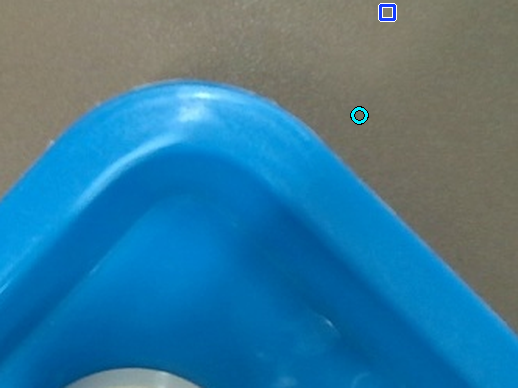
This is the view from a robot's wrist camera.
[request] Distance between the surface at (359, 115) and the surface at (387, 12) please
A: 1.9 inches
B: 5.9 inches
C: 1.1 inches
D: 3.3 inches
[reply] C
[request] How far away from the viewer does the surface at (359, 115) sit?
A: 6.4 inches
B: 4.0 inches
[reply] A
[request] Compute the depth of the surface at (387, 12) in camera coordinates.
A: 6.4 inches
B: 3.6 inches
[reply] A
